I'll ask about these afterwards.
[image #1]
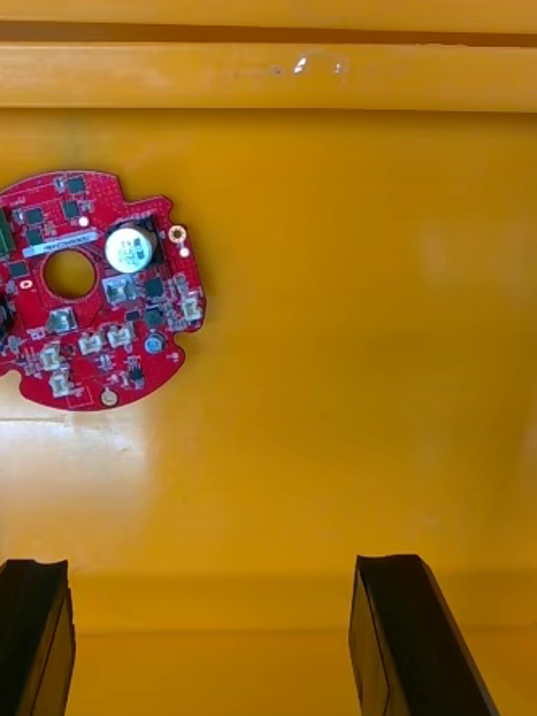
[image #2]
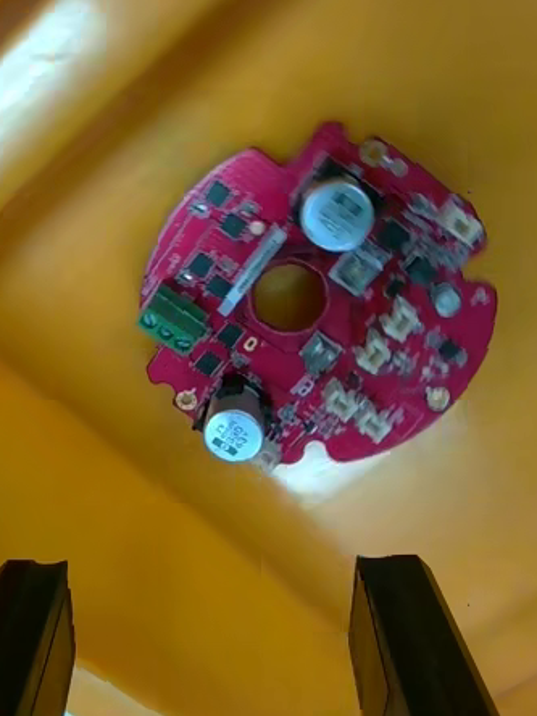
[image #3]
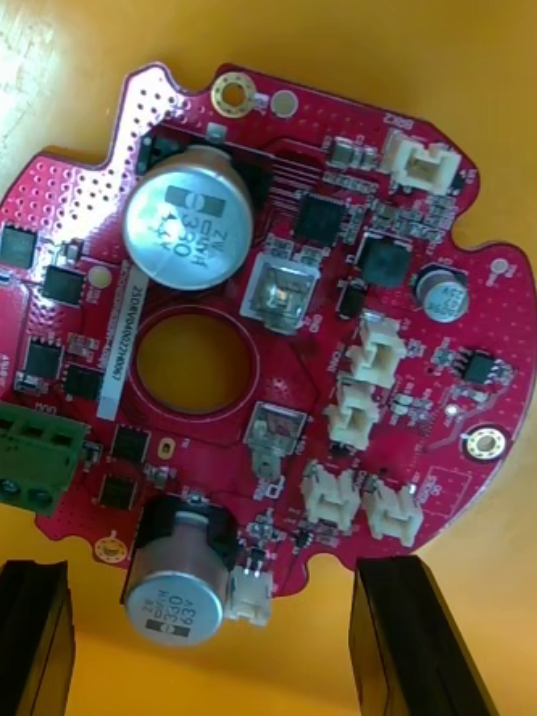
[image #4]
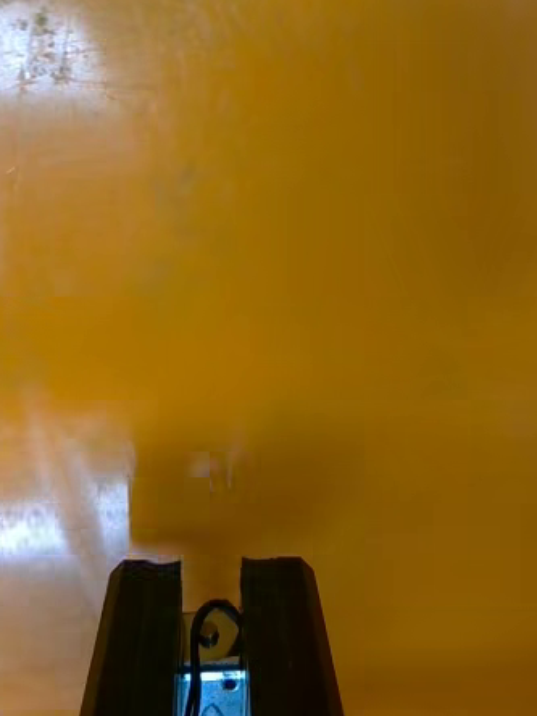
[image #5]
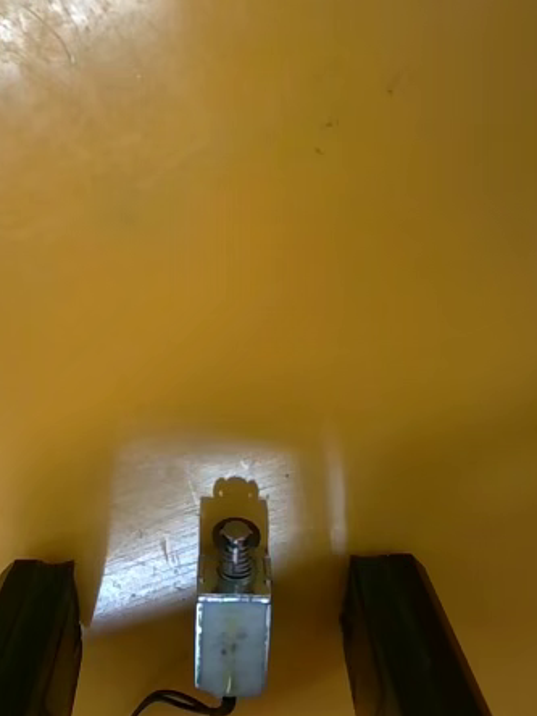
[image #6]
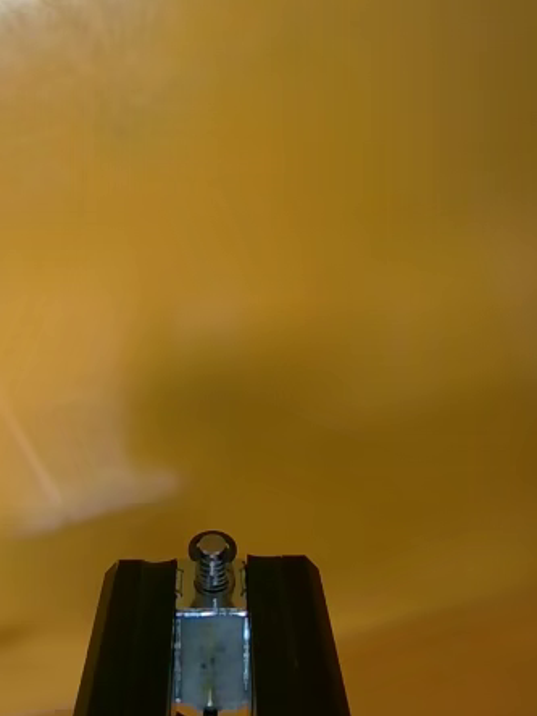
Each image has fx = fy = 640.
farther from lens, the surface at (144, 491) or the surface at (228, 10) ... the surface at (144, 491)
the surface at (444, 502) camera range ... 5.0 inches
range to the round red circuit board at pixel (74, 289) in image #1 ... 9.0 inches
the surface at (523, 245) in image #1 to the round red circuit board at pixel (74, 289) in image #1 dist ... 6.6 inches
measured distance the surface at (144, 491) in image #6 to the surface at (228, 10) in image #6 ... 3.3 inches
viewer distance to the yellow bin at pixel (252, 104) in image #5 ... 2.7 inches
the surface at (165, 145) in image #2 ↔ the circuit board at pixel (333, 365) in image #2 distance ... 2.8 inches
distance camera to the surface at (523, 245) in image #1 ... 9.5 inches
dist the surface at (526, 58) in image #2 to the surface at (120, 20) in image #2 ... 4.4 inches
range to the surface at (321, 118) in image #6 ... 3.4 inches
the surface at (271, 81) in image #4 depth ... 3.2 inches
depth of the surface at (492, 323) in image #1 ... 10.2 inches
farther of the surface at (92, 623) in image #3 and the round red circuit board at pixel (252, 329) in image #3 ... the surface at (92, 623) in image #3
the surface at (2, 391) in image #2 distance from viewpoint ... 6.7 inches
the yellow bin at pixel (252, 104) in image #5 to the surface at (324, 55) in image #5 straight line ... 0.4 inches
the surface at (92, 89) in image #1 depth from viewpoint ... 5.5 inches
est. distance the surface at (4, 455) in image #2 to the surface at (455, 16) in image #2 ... 6.0 inches
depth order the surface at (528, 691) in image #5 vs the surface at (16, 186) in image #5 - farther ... the surface at (528, 691) in image #5
